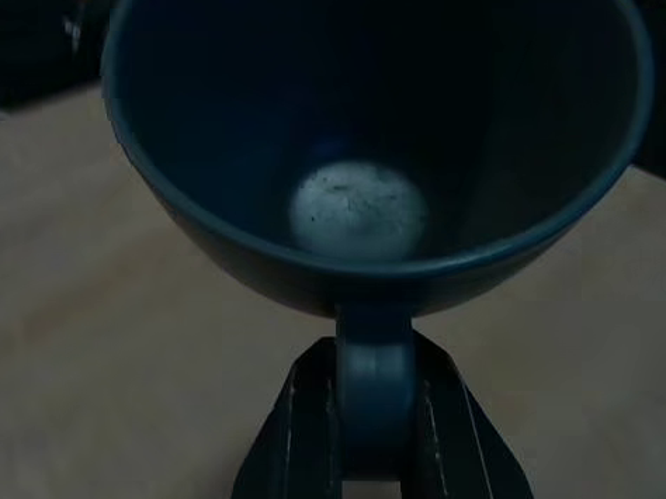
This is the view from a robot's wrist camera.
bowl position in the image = (375, 125)
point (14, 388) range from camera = 25.6 centimeters.
